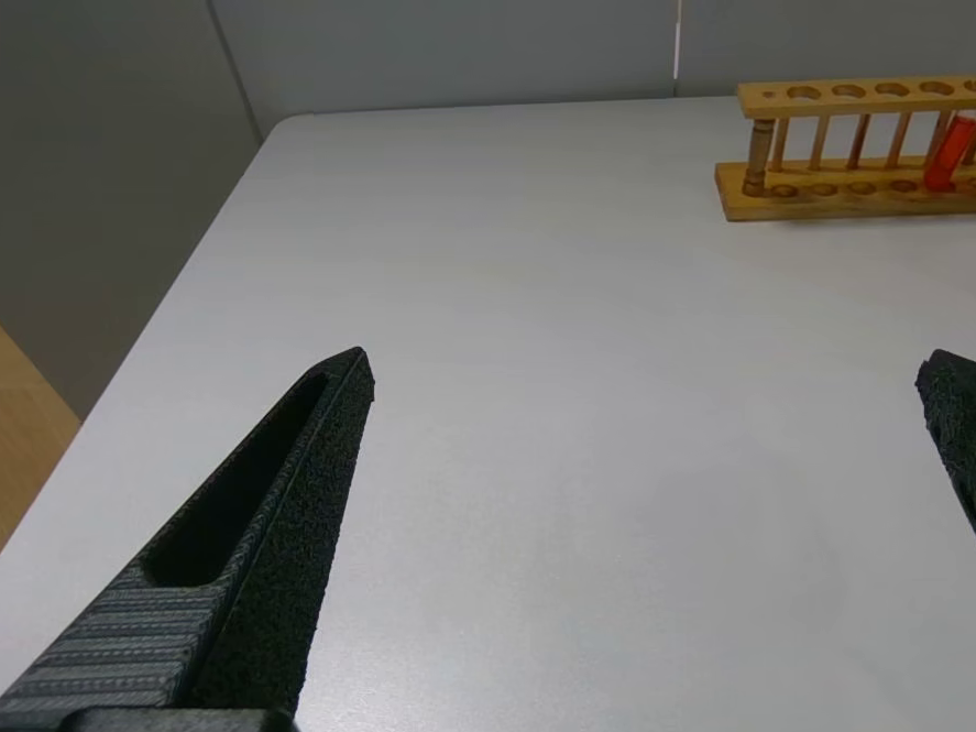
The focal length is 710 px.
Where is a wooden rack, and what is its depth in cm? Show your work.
Pixel: (774, 188)
Endpoints: (905, 77), (910, 213)
Span in the image = √((910 − 905)² + (213 − 77)²) = 136 px
Physical span ≈ 9.4 cm
Distance from the camera = focal length × physical span / span in the image = 710 × 9.4 / 136 = 49.1 cm
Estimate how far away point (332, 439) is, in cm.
10.8
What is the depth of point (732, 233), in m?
0.497
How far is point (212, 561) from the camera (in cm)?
8.3
